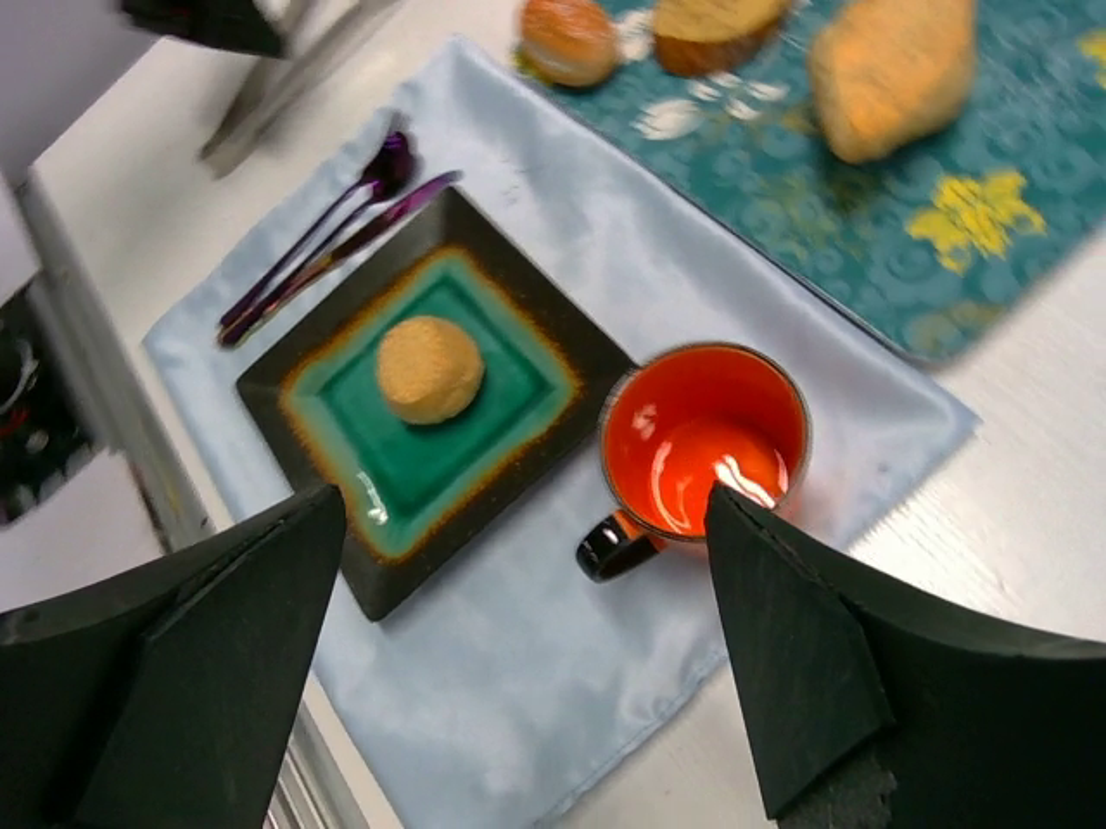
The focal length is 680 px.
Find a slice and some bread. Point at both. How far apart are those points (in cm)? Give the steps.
Slice: at (700, 35), depth ≈ 42.4 cm
Bread: at (892, 64), depth ≈ 34.2 cm
Offset in the image plane ≈ 10.2 cm
Depth offset = 42.4 − 34.2 = 8.2 cm
Total distance = √(offset in the image plane² + depth offset²) = √(10.2² + 8.2²) = 13.1 cm
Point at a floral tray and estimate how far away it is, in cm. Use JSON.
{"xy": [927, 240], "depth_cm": 36.2}
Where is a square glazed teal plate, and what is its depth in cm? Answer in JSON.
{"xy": [424, 487], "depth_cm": 40.9}
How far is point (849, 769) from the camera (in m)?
0.081
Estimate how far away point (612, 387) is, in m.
0.377
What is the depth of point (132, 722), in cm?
7.2
